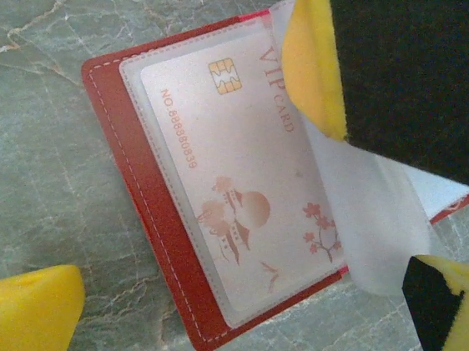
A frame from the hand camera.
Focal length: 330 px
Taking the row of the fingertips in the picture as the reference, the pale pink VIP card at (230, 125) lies above it.
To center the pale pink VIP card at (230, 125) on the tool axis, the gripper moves 0.005 m left and 0.031 m up.
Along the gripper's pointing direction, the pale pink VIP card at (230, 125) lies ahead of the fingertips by 0.036 m.
